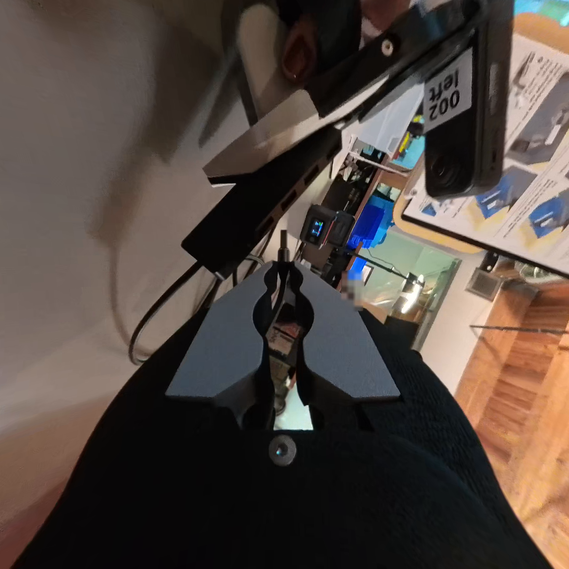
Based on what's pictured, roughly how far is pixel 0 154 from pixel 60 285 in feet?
0.180

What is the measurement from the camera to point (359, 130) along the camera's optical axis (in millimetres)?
310

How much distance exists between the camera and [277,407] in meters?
3.805

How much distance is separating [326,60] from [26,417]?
229mm

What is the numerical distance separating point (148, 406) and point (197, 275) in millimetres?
159

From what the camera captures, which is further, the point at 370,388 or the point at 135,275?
the point at 135,275

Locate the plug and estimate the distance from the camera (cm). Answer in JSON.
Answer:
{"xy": [282, 246], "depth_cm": 15.0}

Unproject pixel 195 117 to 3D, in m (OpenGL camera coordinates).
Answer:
(-0.050, 0.093, -0.134)

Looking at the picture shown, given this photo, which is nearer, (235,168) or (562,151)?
(235,168)

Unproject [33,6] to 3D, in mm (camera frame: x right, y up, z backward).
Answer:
(-71, 78, -67)

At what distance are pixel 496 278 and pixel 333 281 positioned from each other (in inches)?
129.65

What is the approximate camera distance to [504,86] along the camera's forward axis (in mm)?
136

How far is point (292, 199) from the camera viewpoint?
0.135 metres

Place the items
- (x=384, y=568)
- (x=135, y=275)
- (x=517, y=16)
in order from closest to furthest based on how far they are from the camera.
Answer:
1. (x=384, y=568)
2. (x=135, y=275)
3. (x=517, y=16)

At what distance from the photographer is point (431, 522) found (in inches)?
1.61

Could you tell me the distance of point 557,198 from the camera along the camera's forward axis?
1.473ft

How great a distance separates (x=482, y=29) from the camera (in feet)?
0.420

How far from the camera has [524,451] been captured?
7.355 ft

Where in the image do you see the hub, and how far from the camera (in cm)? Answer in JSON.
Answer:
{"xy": [246, 203], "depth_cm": 12.7}
